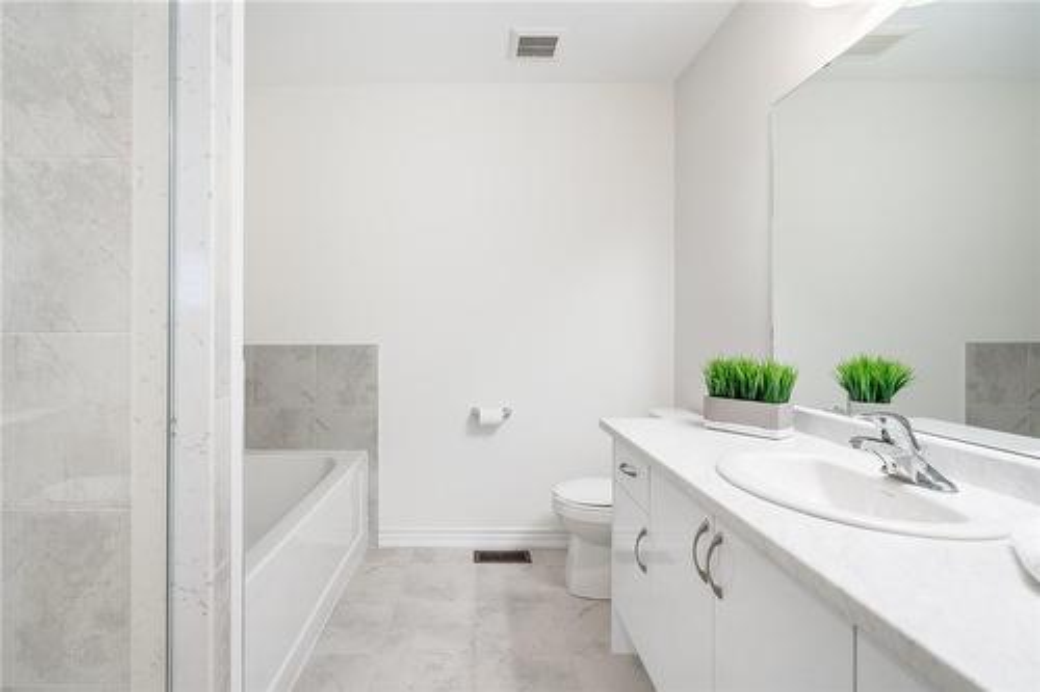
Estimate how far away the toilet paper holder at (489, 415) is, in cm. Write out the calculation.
Opposite edges: (471, 414), (511, 414)
True span: about 20.9 cm
Apparent span = 511 - 471 = 40 px
Focal length: about 540 px
Distance = focal length * true span / apparent span = 540 * 20.9 / 40 = 282.1 cm
